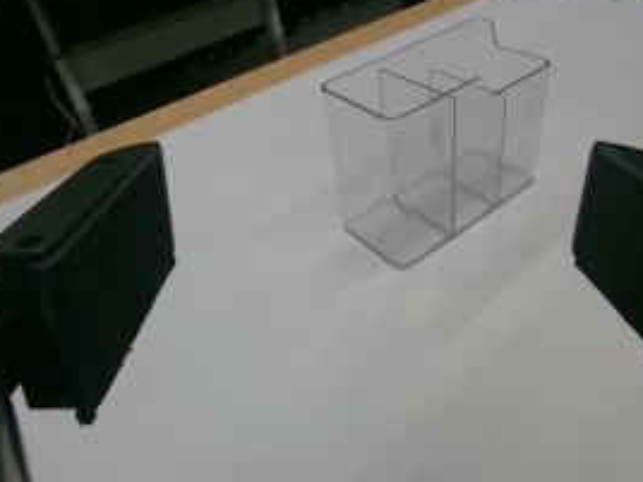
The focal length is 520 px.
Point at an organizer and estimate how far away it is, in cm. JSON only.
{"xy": [437, 142], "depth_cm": 27.3}
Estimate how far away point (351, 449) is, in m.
0.225
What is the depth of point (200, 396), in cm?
25.6
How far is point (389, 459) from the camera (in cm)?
22.0
